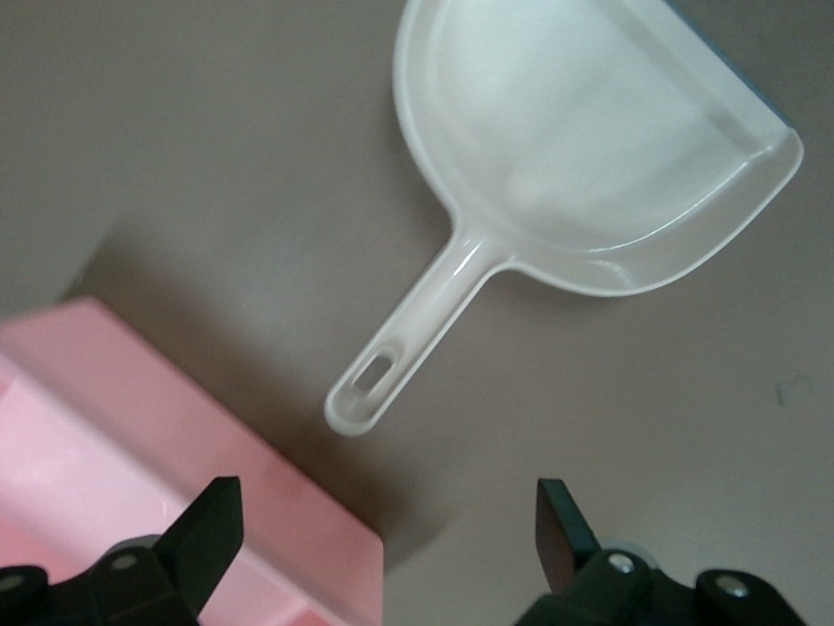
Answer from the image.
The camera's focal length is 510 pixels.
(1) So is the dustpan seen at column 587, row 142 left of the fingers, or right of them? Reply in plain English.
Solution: In this image, the dustpan seen at column 587, row 142 sits on the gripper's right.
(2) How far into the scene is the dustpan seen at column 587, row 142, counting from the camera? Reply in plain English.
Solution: Measured from the camera, the dustpan seen at column 587, row 142 is 311 mm away.
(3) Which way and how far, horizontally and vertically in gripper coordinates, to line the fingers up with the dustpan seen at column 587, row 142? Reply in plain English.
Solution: To center the dustpan seen at column 587, row 142 on the tool axis, the gripper moves 113 mm right and 157 mm up.
